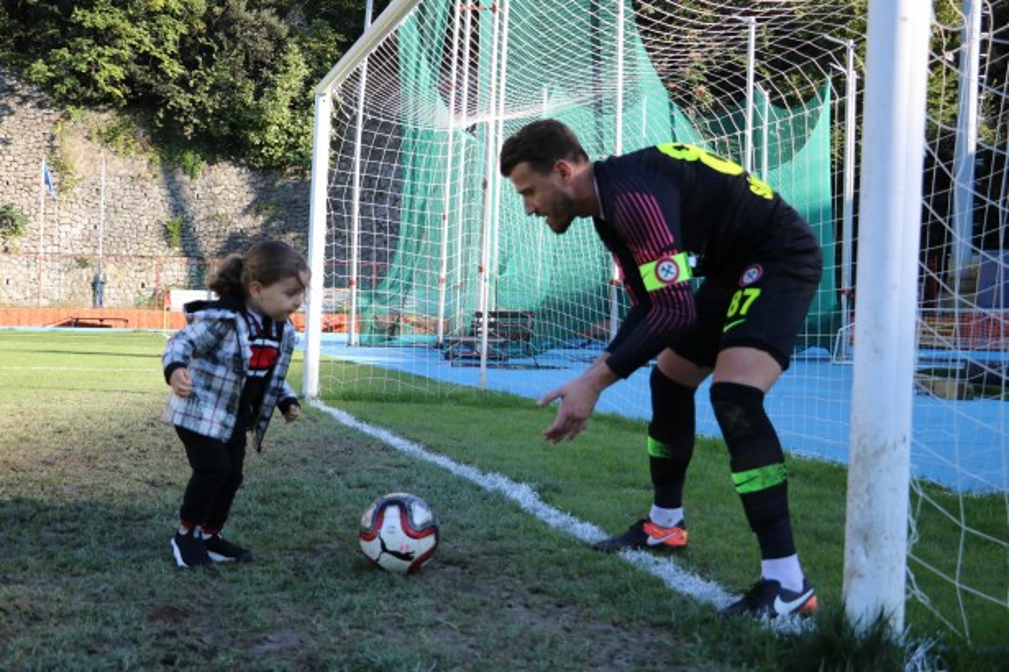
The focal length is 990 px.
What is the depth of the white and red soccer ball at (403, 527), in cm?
335.7
